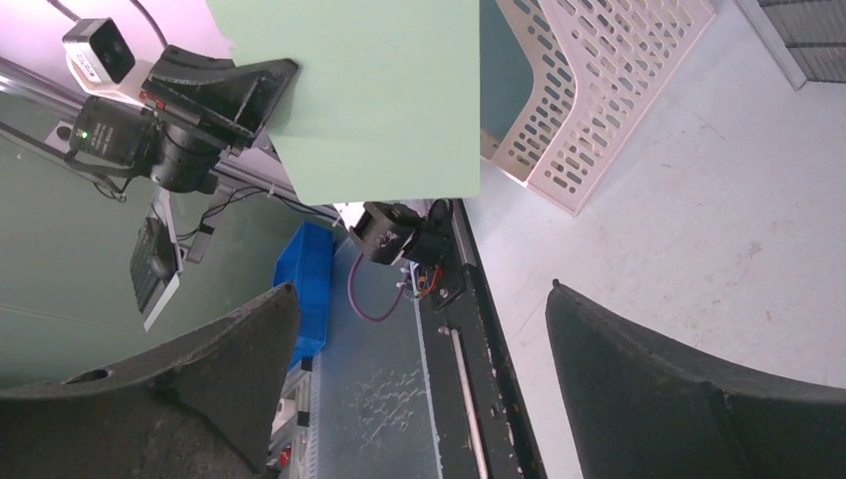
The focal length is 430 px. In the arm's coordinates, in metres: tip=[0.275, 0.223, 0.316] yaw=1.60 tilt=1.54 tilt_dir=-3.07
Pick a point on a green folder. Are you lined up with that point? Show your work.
Green folder: at (374, 122)
Where the gripper would land if lowered vertically: (755, 420)
Gap right in the picture ≈ -0.146 m
Gap up in the picture ≈ 0.271 m
Picture right, in the arm's axes = (cos(yaw), sin(yaw)) = (cos(1.60), sin(1.60)) = (-0.029, 1.000)
Picture up, in the arm's axes = (-sin(yaw), cos(yaw)) = (-1.000, -0.029)
Move = gap right × picture right + gap up × picture up = -0.146 × (-0.029, 1.000) + 0.271 × (-1.000, -0.029) = (-0.267, -0.154) m
Target = tip + move = (0.275, 0.223) + (-0.267, -0.154) = (0.008, 0.069) m
Distance to move = √((-0.267)² + (-0.154)²) = 0.308 m
Lined up (within 0.02 m)? 0.308 ≥ 0.02, so no
